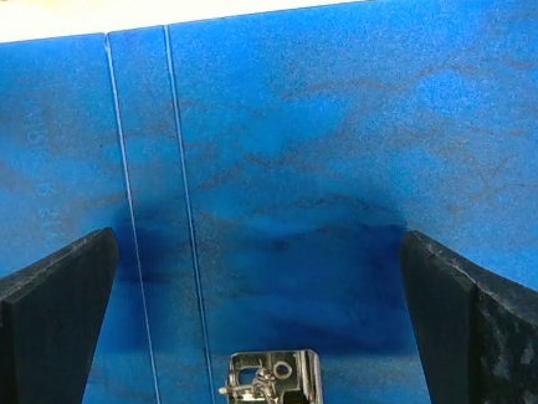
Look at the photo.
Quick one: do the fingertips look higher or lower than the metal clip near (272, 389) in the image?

higher

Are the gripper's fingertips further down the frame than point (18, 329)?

no

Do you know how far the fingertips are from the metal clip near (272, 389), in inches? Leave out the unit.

1.9

